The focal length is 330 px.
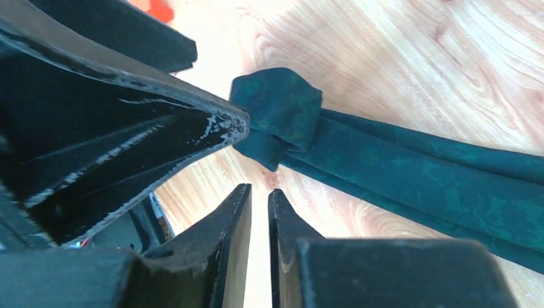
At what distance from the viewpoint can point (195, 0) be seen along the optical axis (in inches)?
10.75

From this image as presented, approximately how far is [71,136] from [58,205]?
0.087 feet

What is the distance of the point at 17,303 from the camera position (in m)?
0.030

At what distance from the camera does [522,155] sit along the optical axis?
16.1cm

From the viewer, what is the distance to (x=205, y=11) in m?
0.268

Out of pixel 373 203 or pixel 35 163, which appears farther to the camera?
pixel 373 203

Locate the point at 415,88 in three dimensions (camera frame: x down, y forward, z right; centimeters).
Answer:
(-3.9, 19.1, 8.5)

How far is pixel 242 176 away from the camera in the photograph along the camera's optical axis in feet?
0.839

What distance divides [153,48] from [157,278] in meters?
0.141

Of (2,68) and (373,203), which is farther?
(373,203)

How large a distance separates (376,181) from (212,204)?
0.141 meters

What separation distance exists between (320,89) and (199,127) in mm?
122

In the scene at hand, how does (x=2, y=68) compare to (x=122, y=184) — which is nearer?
(x=2, y=68)

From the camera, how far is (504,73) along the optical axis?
0.554ft

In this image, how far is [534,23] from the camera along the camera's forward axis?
0.531 ft

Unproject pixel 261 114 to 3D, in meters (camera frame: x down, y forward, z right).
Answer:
(-0.022, 0.181, -0.006)

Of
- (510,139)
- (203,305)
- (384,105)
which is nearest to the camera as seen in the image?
(203,305)

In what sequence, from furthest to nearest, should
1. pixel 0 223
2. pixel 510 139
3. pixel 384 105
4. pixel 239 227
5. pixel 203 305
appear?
pixel 384 105 > pixel 510 139 > pixel 239 227 > pixel 0 223 > pixel 203 305

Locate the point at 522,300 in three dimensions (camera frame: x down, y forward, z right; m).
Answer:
(0.077, 0.169, 0.131)

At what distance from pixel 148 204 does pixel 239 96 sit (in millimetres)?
175

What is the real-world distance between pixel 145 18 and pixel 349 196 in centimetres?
15.5

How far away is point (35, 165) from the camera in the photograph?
9.1 centimetres

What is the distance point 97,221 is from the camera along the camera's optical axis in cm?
11.1
